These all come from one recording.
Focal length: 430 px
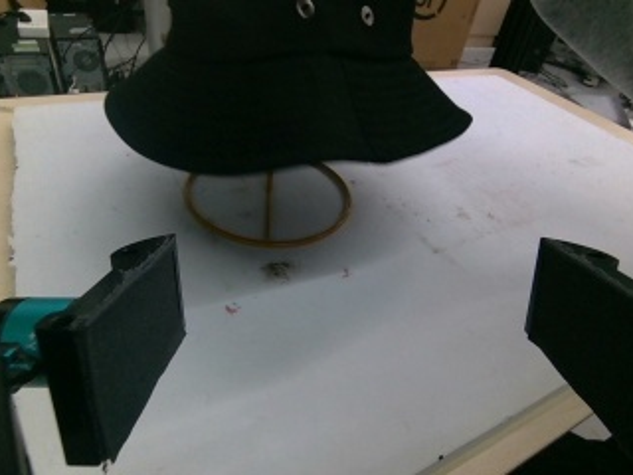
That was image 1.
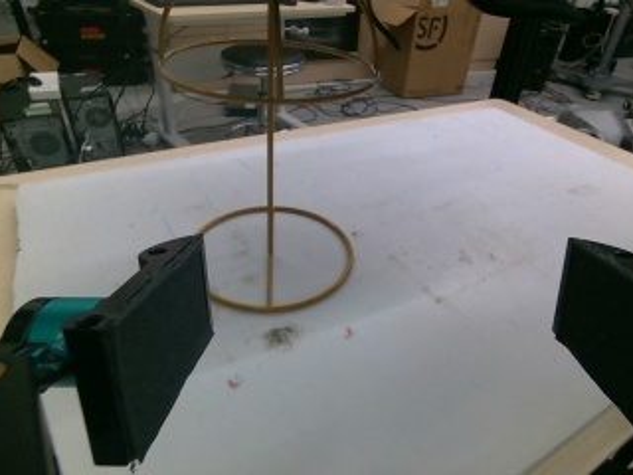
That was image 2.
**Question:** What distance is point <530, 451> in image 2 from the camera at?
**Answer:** 26.9cm

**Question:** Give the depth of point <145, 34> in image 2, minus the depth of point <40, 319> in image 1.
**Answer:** 241.2cm

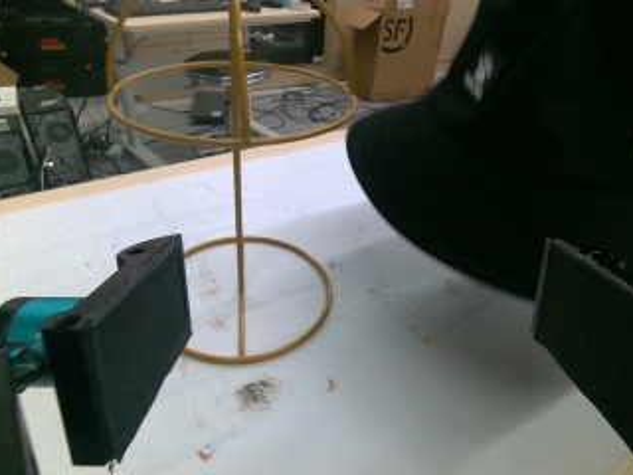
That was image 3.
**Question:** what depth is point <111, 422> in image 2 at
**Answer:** 6.6cm

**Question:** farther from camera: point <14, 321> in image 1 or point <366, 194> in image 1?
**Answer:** point <366, 194> in image 1

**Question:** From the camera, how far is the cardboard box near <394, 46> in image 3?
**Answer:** 264.8cm

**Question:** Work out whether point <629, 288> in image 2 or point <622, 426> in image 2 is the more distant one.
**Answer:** point <622, 426> in image 2

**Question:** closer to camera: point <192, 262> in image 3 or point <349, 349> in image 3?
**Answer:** point <349, 349> in image 3

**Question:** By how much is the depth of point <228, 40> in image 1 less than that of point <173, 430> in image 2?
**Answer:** 3.7cm

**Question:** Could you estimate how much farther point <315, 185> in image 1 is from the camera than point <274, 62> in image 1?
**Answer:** 19.9cm

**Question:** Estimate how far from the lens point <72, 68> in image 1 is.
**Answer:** 152.2cm

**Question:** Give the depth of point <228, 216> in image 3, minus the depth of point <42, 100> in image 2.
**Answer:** -96.5cm

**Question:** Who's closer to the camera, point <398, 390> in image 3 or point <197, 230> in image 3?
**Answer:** point <398, 390> in image 3

